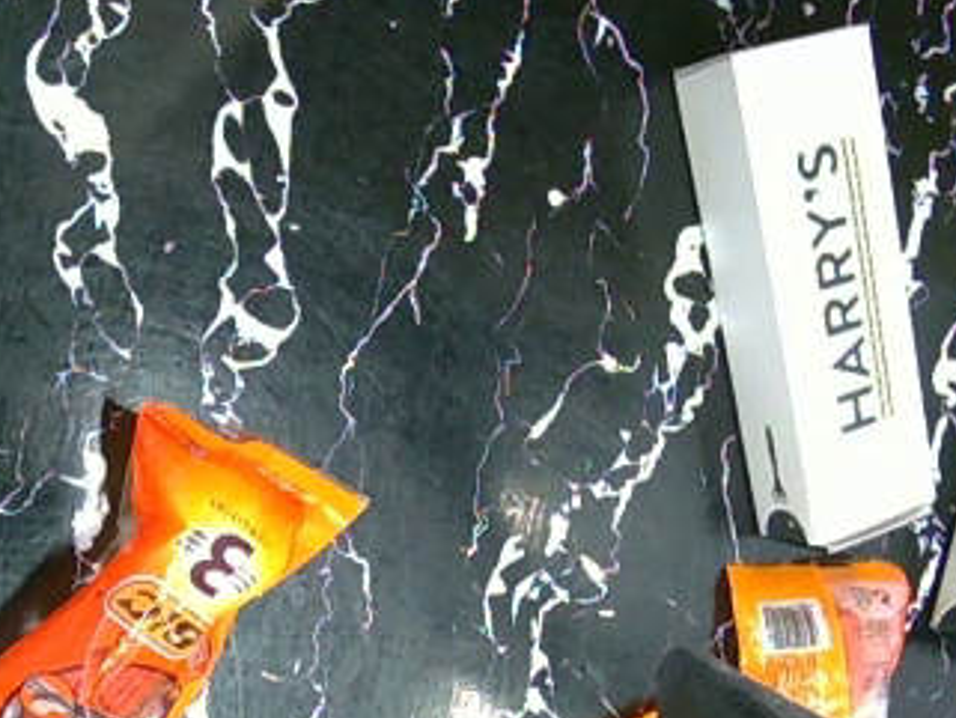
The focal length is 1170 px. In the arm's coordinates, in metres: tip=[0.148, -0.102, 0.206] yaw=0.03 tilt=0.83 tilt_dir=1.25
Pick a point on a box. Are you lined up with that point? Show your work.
Box: pixel (787, 150)
Going straight down, the gripper lands at: (82, 526)
Error right in the picture ~ 0.221 m
Error up in the picture ~ 0.118 m
Picture right, in the arm's axes = (cos(yaw), sin(yaw)) = (cos(0.03), sin(0.03)) = (1.000, 0.030)
Picture up, in the arm's axes = (-sin(yaw), cos(yaw)) = (-0.030, 1.000)
Move = error right * picture right + error up * picture up = 0.221 * (1.000, 0.030) + 0.118 * (-0.030, 1.000) = (0.217, 0.125) m
Target = tip + move = (0.148, -0.102) + (0.217, 0.125) = (0.365, 0.023) m
Length of the move = sqrt(0.217**2 + 0.125**2) = 0.250 m
Lined up (within 0.02 m)? 0.250 >= 0.02, so no
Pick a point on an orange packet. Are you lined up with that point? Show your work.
Orange packet: pixel (84, 695)
Going straight down, the gripper lands at: (82, 526)
Error right in the picture ~ -0.005 m
Error up in the picture ~ -0.041 m
Picture right, in the arm's axes = (cos(yaw), sin(yaw)) = (cos(0.03), sin(0.03)) = (1.000, 0.030)
Picture up, in the arm's axes = (-sin(yaw), cos(yaw)) = (-0.030, 1.000)
Move = error right * picture right + error up * picture up = -0.005 * (1.000, 0.030) + (-0.041) * (-0.030, 1.000) = (-0.004, -0.041) m
Target = tip + move = (0.148, -0.102) + (-0.004, -0.041) = (0.144, -0.143) m
Length of the move = sqrt((-0.004)**2 + (-0.041)**2) = 0.041 m
Lined up (within 0.02 m)? 0.041 >= 0.02, so no
